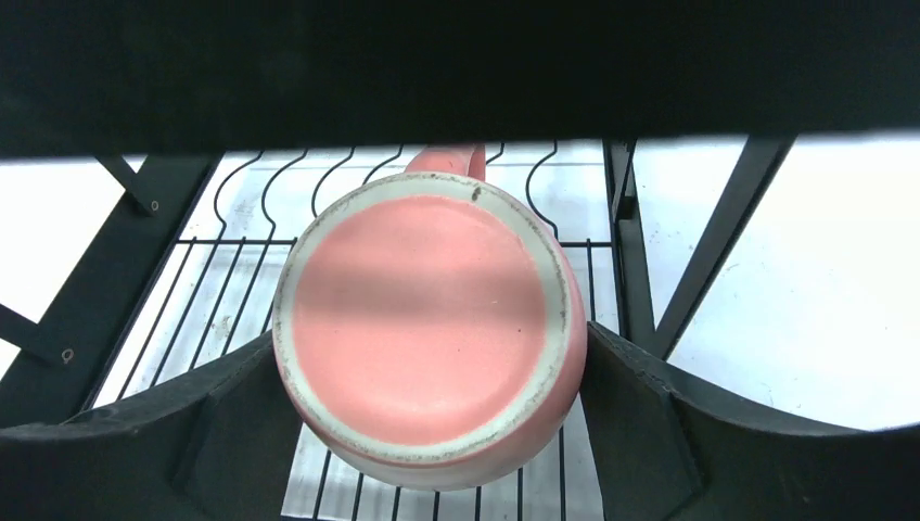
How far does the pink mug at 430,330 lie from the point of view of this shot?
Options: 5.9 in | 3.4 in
3.4 in

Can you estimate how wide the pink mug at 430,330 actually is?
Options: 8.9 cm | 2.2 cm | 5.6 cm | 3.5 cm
5.6 cm

